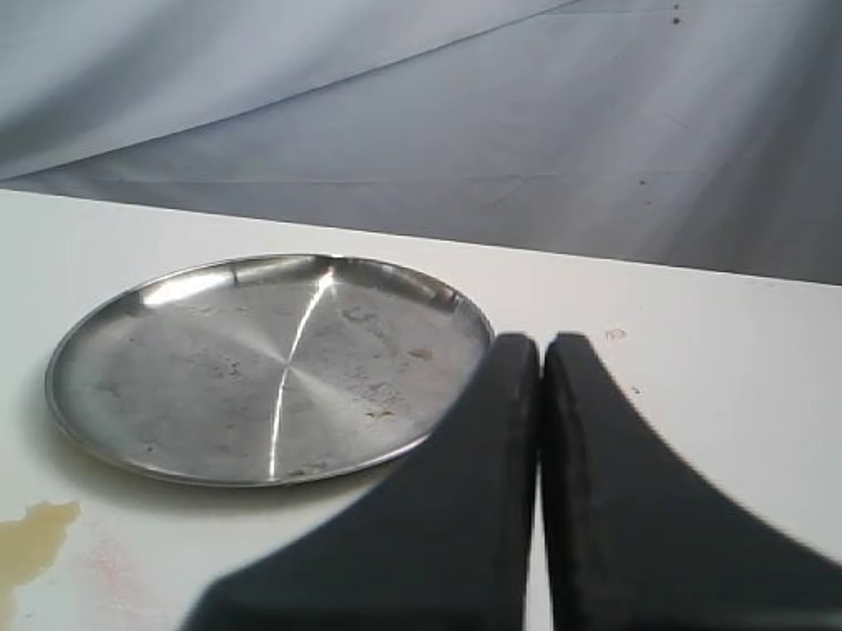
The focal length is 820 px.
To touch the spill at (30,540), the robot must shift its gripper 228 mm to the left, 202 mm down and 203 mm forward.
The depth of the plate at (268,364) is 523 mm.
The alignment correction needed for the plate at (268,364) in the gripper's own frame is 164 mm to the left and 203 mm down.
